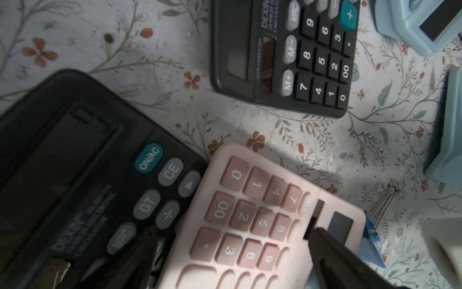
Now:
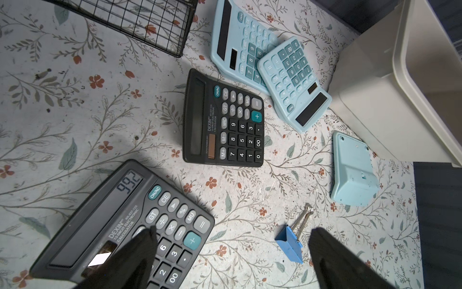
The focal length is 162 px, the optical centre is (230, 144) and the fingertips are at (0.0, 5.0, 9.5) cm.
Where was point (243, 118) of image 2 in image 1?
[327, 13]
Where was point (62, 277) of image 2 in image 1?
out of view
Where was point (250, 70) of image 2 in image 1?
out of view
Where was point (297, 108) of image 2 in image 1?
[424, 5]
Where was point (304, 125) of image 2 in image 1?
[435, 41]
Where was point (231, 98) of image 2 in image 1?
out of view
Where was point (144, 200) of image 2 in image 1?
[126, 173]
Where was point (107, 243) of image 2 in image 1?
[52, 260]
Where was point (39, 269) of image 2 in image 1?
out of view
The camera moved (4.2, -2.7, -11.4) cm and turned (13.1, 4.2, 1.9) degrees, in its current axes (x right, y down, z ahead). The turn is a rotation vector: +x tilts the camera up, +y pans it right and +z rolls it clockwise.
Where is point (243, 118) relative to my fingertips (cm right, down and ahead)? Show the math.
In image 1: (327, 13)
Lens distortion: small
With the camera's turn undone = (327, 13) rotated by (-13.1, -4.2, -1.9) degrees = (297, 66)
Shift in x = 297 - 243 = 54 px
Pixels from centre = 297 - 230 = 67 px
Depth = (focal length * move right - pixels from centre * move ahead) / shift = (162 * 4.2 - 67 * (-11.4)) / 54 = (680.4 - (-763.8)) / 54 = 1444.2 / 54 = 26.7 cm
Right of the camera: about 2.1 cm
Down from the camera: about -4.0 cm
Offset = (right, down, depth) - fingertips = (2.1, -4.0, 26.7) - (0.0, 5.0, 9.5) = (2.1, -9.0, 17.2) cm
Between the fingers? no
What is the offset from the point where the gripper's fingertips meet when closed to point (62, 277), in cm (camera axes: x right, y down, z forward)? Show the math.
In image 1: out of view, so can't triangulate
Depth by eye: about 15.1 cm
Right of the camera: about -15.7 cm
Down from the camera: about 11.7 cm
Offset = (right, down, depth) - fingertips = (-15.7, 11.7, 15.1) - (0.0, 5.0, 9.5) = (-15.7, 6.7, 5.6) cm
Between the fingers? no
